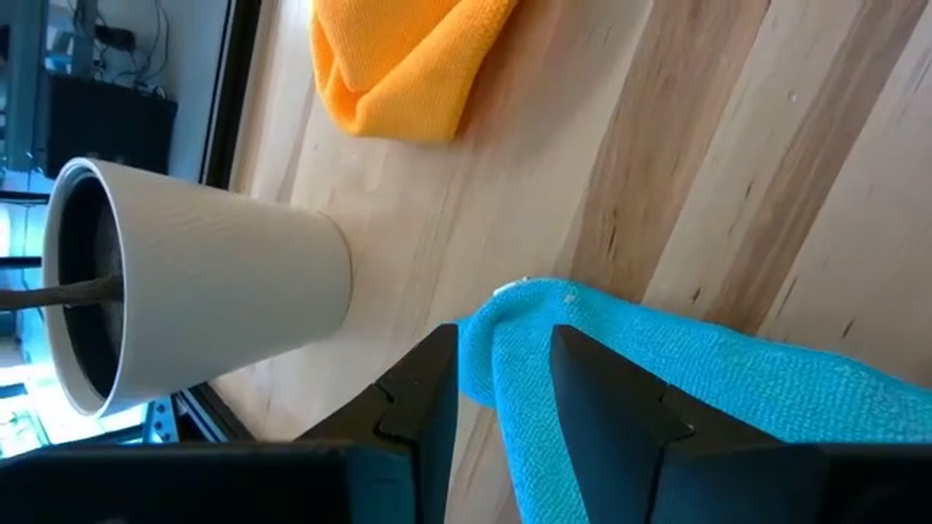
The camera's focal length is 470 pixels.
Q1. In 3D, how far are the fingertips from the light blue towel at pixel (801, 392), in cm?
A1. approx 9.9 centimetres

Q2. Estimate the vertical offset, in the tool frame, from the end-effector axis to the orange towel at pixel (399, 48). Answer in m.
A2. It's 0.078 metres up.

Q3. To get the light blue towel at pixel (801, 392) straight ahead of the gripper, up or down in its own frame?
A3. It's down.

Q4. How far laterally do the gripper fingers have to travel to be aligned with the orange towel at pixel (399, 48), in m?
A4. 0.046 metres to the left.

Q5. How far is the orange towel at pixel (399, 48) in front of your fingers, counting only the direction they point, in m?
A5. Something like 0.163 metres.

